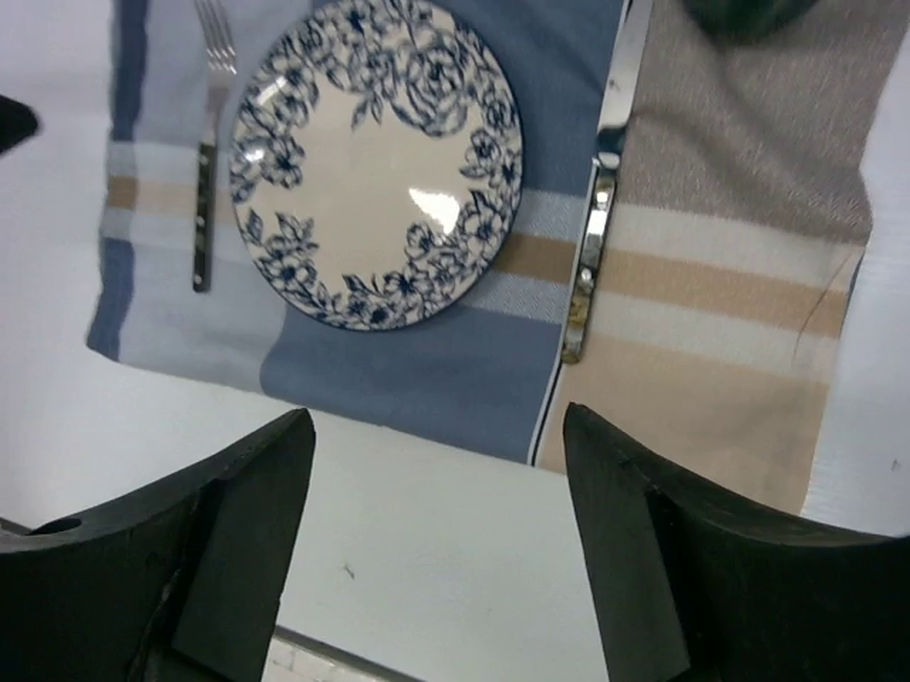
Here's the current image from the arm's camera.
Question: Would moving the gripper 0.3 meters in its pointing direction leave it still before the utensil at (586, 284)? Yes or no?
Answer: No

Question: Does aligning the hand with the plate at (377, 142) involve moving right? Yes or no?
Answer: No

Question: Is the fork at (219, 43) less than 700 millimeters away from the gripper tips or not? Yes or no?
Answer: Yes

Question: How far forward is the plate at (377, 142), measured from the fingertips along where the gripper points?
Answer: The plate at (377, 142) is 26.7 centimeters ahead.

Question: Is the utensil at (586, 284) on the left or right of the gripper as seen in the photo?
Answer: For the utensil at (586, 284), it's right.

